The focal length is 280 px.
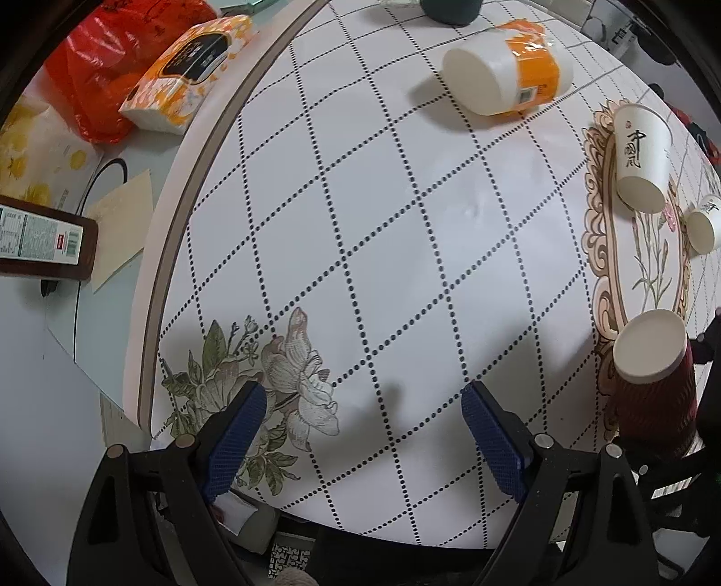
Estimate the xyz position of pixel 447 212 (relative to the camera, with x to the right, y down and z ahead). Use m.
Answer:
(0.073, -0.079, 0.221)

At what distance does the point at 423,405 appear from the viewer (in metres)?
0.223

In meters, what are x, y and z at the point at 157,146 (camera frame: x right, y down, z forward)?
(-0.291, -0.225, 0.261)

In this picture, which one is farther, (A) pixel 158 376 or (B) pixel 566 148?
(A) pixel 158 376

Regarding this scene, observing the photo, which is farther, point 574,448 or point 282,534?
point 282,534

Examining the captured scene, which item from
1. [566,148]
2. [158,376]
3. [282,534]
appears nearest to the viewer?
[566,148]

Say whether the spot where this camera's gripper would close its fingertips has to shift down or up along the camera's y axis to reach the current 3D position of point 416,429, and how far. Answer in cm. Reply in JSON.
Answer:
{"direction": "down", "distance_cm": 7.6}

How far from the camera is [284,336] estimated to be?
0.237 metres

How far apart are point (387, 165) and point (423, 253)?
8.7cm

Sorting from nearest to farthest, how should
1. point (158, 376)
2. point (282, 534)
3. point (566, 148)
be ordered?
1. point (566, 148)
2. point (158, 376)
3. point (282, 534)

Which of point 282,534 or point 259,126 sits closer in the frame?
point 259,126

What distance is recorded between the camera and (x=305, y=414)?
0.771ft

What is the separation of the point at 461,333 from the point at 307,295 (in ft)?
0.443

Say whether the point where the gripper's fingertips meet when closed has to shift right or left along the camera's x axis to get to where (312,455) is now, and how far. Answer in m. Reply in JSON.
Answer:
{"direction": "left", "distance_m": 0.047}

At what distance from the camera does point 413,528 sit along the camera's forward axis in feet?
0.728

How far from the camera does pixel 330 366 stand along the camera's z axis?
9.17 inches

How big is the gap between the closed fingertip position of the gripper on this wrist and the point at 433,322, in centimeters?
11.2

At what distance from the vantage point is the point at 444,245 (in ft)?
0.727

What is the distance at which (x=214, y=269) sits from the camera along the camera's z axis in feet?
0.806

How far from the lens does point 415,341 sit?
0.737ft

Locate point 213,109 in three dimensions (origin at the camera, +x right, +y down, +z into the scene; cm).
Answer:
(-18.4, -24.0, 23.9)

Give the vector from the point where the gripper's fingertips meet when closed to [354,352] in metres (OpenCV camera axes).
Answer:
(-0.006, 0.005, 0.099)

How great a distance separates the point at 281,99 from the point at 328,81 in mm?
57

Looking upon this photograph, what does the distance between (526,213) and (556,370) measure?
0.150m

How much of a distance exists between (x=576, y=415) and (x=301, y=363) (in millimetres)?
283

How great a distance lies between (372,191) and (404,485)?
0.906 feet

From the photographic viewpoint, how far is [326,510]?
232mm
